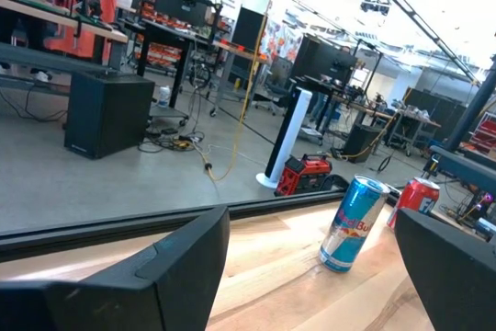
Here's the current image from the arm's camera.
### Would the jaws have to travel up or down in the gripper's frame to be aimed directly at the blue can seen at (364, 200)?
down

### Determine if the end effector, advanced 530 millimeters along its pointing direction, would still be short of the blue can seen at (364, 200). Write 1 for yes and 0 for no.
0

